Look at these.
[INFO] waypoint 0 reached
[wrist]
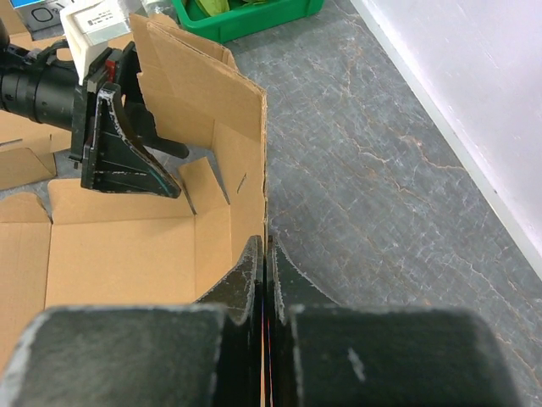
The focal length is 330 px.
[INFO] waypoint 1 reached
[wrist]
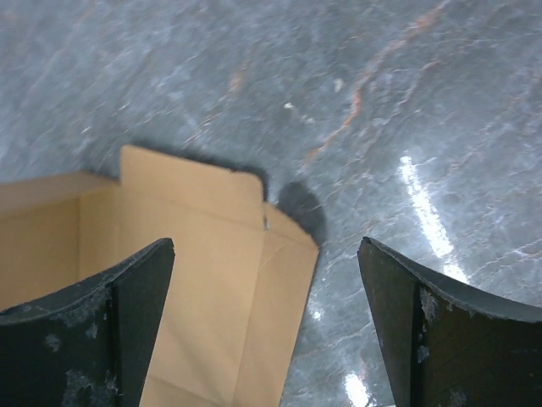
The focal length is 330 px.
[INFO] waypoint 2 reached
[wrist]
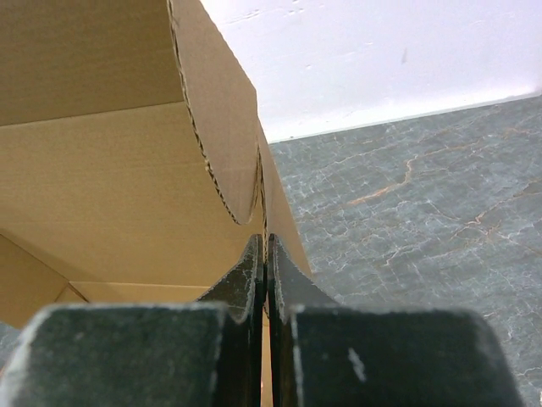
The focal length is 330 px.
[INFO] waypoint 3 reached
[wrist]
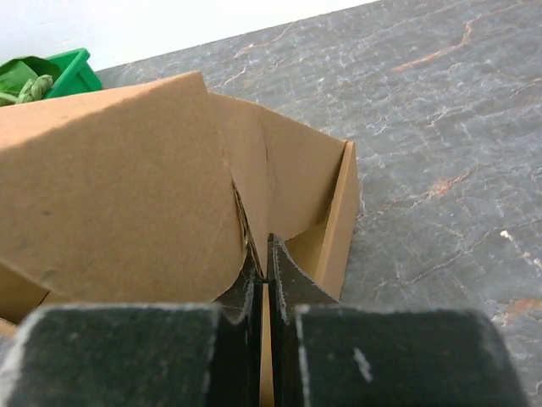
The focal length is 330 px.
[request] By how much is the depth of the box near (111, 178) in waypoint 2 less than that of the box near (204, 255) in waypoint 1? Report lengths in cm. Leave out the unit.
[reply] 17.8
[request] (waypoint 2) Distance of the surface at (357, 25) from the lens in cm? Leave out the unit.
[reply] 45.4
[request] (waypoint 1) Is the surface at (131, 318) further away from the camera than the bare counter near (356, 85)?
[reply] nope
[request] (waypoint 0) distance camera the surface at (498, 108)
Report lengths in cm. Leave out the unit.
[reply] 44.4
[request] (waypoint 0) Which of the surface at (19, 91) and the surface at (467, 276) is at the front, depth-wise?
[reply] surface at (19, 91)
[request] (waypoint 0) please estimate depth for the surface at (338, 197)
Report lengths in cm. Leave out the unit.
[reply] 46.2
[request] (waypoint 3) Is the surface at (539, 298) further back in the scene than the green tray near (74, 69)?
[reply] nope
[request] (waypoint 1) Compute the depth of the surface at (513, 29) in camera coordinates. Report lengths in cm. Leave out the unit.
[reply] 24.3
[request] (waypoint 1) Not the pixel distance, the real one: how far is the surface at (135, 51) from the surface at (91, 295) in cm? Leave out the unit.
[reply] 32.1
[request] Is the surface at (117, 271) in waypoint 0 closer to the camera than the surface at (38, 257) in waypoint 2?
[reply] nope
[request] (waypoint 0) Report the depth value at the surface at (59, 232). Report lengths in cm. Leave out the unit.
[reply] 38.6
